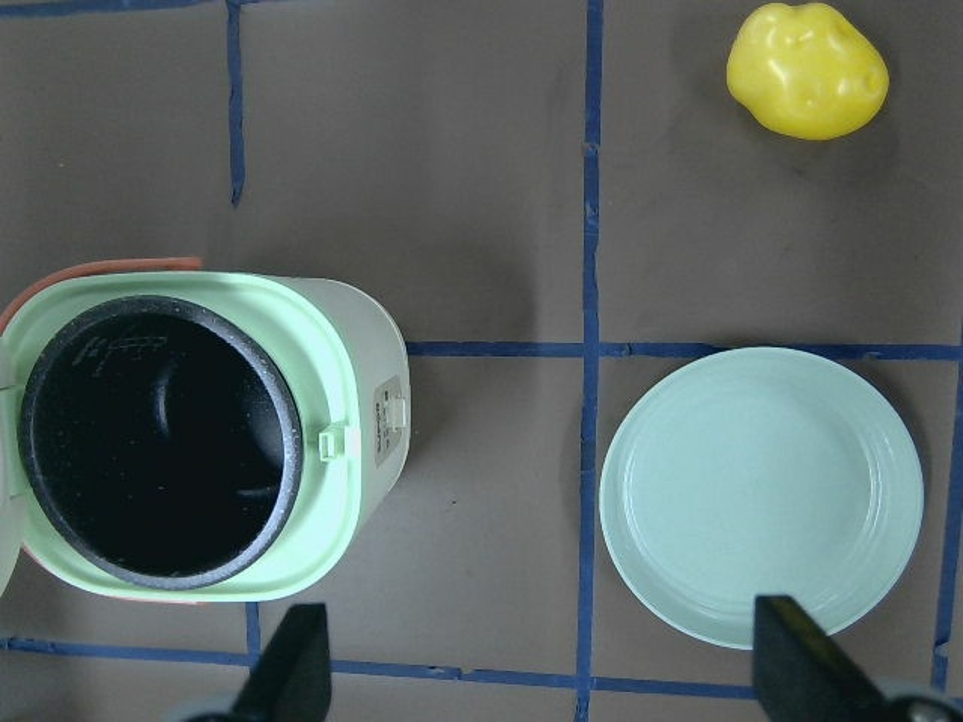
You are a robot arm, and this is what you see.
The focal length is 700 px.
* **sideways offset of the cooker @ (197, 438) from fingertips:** 19.2 cm to the left
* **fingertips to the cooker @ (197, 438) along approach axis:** 27.6 cm
